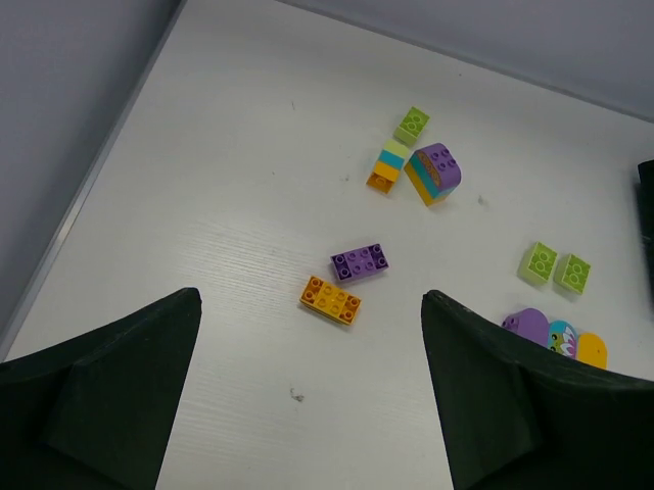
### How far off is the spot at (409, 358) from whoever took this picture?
About 44.9 cm.

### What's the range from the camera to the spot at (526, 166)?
About 58.5 cm.

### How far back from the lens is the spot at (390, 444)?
About 41.3 cm.

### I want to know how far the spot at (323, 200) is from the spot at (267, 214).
About 7.4 cm.

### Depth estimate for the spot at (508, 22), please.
About 61.3 cm.

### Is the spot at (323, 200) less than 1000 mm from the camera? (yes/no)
Yes.

